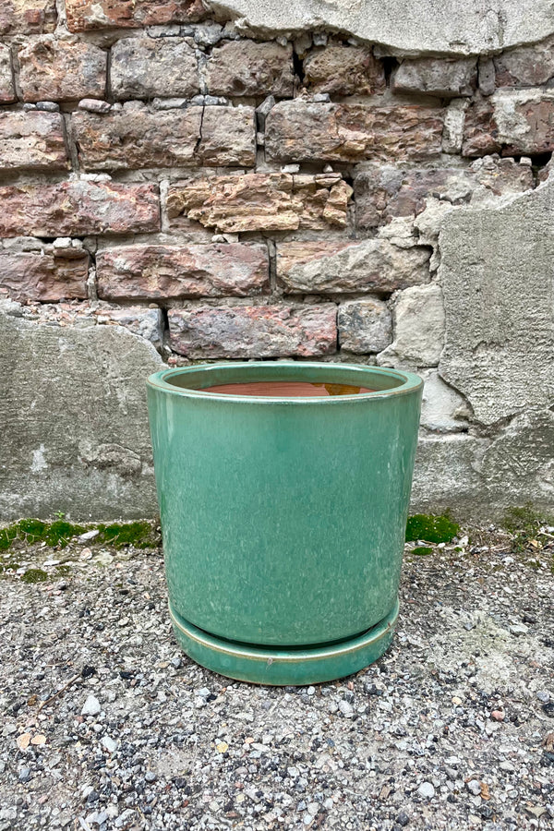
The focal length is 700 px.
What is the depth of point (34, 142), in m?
0.771
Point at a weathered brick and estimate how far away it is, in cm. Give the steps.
Location: (261, 202)
Edges: (167, 202), (346, 202)
Size in the image = 346 - 167 = 179 px
True size ~ 20.1 cm
Distance = focal length * true size / size in the image = 700 * 20.1 / 179 = 78.6 cm
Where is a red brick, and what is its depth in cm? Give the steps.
Location: (165, 138)
Edges: (77, 139), (254, 136)
Size in the image = sqrt((254 - 77)**2 + (139 - 136)**2) = 177 px
True size ~ 19.6 cm
Distance = focal length * true size / size in the image = 700 * 19.6 / 177 = 77.5 cm
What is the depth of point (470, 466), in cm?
83.2
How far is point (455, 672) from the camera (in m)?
0.608
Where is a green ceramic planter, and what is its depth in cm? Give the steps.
Location: (283, 511)
Edges: (283, 365), (283, 683)
Size in the image = 683 - 365 = 318 px
True size ~ 25.8 cm
Distance = focal length * true size / size in the image = 700 * 25.8 / 318 = 56.8 cm
